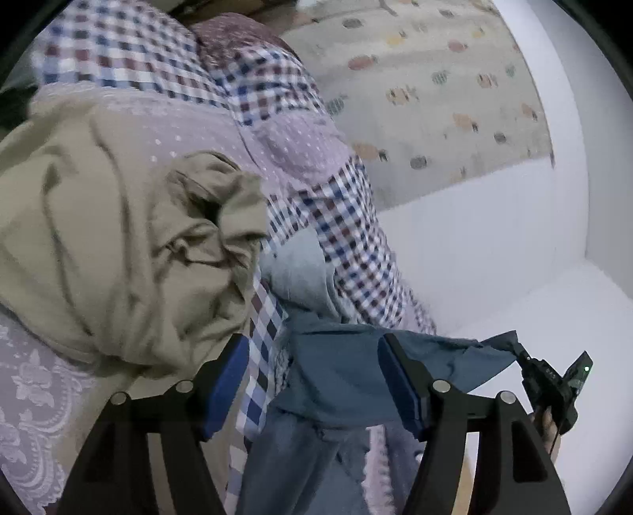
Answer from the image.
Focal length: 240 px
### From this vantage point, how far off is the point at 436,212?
The point at 436,212 sits about 117.1 cm away.

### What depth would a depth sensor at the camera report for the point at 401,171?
Roughly 107.6 cm.

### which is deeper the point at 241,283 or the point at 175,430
I'd go with the point at 241,283.

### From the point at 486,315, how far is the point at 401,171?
About 130.9 cm.

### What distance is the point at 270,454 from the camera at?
Roughly 18.3 cm from the viewpoint.

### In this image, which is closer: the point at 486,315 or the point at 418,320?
That's the point at 418,320.

